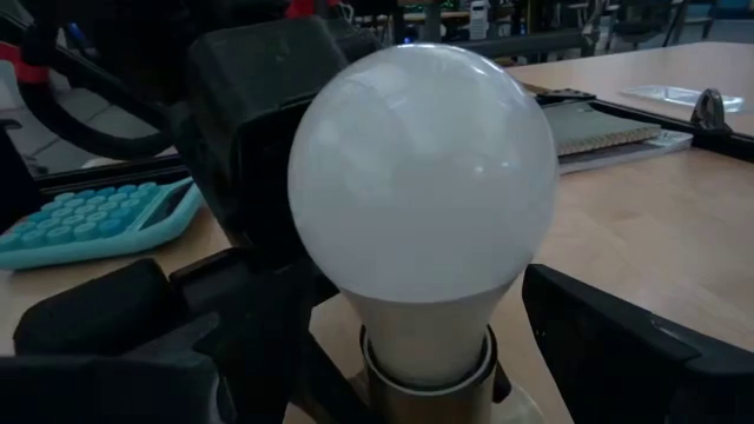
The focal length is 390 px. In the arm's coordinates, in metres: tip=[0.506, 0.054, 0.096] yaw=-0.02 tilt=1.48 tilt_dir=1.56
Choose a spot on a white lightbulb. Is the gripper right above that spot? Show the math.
White lightbulb: at (425, 187)
Spot straight below the gripper: (417, 280)
Error right in the image ≈ 0.001 m
Error up in the image ≈ -0.025 m (measured parallel to the ground, though from here the point appears above the landing spot)
Image right, in the arm's axes = (cos(yaw), sin(yaw)) = (cos(-0.02), sin(-0.02)) = (1.000, -0.020)
Image up, in the arm's axes = (-sin(yaw), cos(yaw)) = (0.020, 1.000)
Move = error right · image right + error up · image up = 0.001 · (1.000, -0.020) + (-0.025) · (0.020, 1.000) = (0.001, -0.025) m
New position = tip + move = (0.506, 0.054) + (0.001, -0.025) = (0.507, 0.029) m
Length of the move = √(0.001² + (-0.025)²) = 0.025 m
Lined up (within 0.02 m)? 0.025 ≥ 0.02, so no
